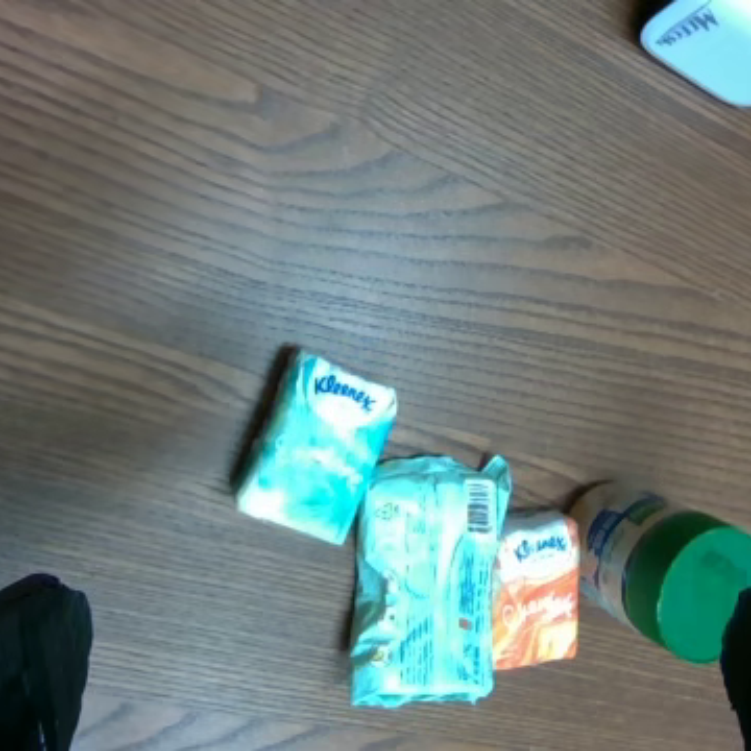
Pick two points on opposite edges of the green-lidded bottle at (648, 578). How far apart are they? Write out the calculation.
True size ~ 6.0 cm
Opposite edges: (623, 620), (691, 512)
Apparent size = sqrt((691 - 623)**2 + (620 - 512)**2) = 128 px
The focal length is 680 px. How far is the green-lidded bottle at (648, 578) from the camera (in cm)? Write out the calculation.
Distance = focal length * true size / apparent size = 680 * 6.0 / 128 = 31.9 cm
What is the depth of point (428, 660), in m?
0.323
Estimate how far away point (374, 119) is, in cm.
31.7
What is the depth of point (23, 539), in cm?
28.7
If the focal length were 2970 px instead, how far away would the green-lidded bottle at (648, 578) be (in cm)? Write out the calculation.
Distance = focal length * true size / apparent size = 2970 * 6.0 / 128 = 139.2 cm
